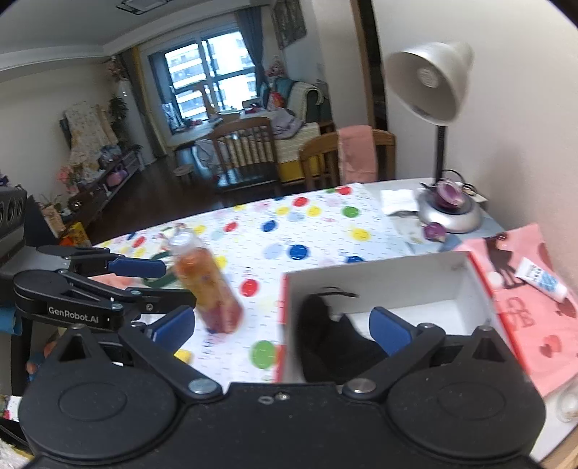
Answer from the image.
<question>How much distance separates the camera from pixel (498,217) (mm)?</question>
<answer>519 millimetres</answer>
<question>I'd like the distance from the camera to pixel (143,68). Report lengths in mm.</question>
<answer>3464 millimetres</answer>
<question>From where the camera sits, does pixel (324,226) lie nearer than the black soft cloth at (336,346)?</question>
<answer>no</answer>
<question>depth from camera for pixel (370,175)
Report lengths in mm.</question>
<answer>1080 millimetres</answer>
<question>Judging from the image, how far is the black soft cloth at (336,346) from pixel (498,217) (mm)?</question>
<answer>548 millimetres</answer>
